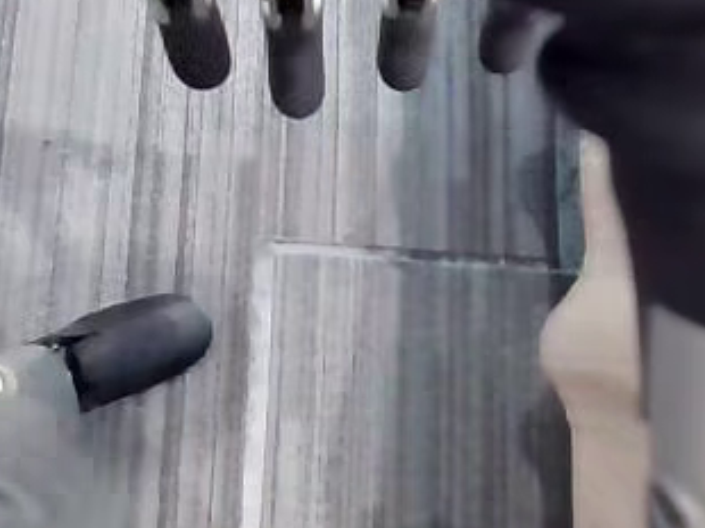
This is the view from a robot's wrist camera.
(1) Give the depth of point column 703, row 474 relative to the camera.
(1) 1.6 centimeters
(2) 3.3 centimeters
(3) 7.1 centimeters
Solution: (3) 7.1 centimeters
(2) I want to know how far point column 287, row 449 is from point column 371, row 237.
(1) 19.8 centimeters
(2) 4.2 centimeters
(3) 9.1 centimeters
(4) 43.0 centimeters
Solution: (1) 19.8 centimeters
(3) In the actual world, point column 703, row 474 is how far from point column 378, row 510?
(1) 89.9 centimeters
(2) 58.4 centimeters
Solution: (2) 58.4 centimeters
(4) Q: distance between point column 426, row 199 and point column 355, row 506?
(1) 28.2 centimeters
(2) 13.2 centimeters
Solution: (1) 28.2 centimeters
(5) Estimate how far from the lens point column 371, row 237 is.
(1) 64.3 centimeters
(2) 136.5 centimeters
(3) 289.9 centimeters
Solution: (1) 64.3 centimeters
